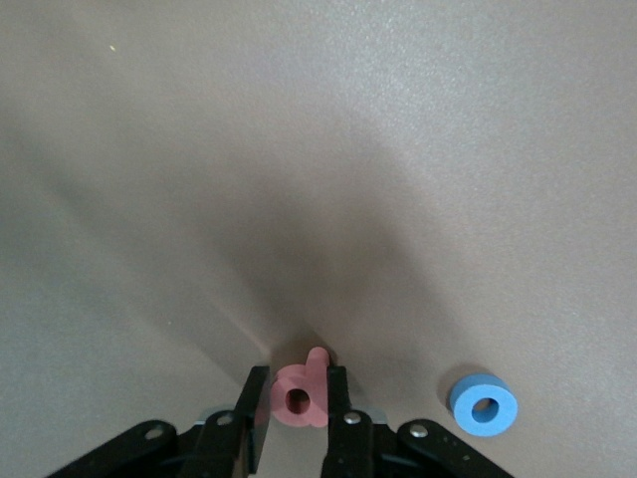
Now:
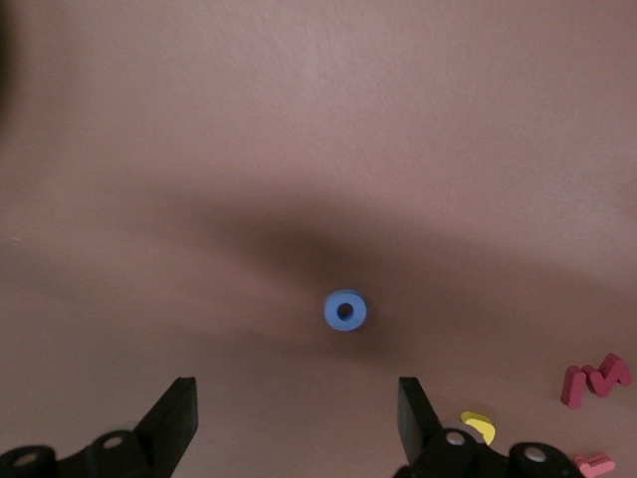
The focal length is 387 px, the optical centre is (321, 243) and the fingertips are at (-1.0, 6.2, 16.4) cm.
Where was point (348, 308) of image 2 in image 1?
[491, 405]
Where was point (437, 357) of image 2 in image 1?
out of view
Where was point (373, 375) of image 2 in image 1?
out of view
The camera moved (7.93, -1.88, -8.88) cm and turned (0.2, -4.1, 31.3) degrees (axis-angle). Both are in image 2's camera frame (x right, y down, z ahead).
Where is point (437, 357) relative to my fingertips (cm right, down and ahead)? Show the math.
Match in image 1: out of view, so can't triangulate
Depth ≈ 25.1 cm
Right of the camera = (x - centre x) × depth / focal length = (437 - 321) × 25.1 / 387 = 7.5 cm
Down from the camera = (y - centre y) × depth / focal length = (357 - 243) × 25.1 / 387 = 7.4 cm
From the fingertips = (right, down, depth) - fingertips = (7.5, 7.4, 25.1) - (-1.0, 6.2, 16.4) = (8.5, 1.2, 8.7) cm
Would the fingertips close on that exact spot? no
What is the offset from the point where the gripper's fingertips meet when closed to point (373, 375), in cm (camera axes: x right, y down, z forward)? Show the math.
Match in image 1: out of view, so can't triangulate
Depth ≈ 25.3 cm
Right of the camera = (x - centre x) × depth / focal length = (373 - 321) × 25.3 / 387 = 3.4 cm
Down from the camera = (y - centre y) × depth / focal length = (375 - 243) × 25.3 / 387 = 8.6 cm
From the fingertips = (right, down, depth) - fingertips = (3.4, 8.6, 25.3) - (-1.0, 6.2, 16.4) = (4.4, 2.4, 8.9) cm
Would the fingertips close on that exact spot? no
